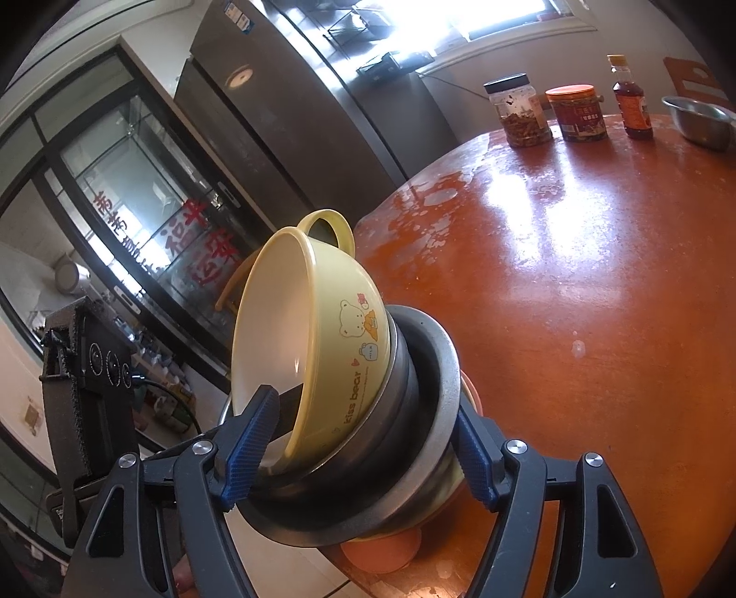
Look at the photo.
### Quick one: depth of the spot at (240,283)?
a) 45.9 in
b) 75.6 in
a

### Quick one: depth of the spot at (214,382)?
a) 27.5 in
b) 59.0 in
b

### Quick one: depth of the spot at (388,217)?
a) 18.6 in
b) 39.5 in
a

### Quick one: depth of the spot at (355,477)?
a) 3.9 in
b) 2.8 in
a

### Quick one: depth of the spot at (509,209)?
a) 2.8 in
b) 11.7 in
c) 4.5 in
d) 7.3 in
b

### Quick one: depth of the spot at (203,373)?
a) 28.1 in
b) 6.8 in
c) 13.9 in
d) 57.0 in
d

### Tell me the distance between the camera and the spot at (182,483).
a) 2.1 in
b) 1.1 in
a

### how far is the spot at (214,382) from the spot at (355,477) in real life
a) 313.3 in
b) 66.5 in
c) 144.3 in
b

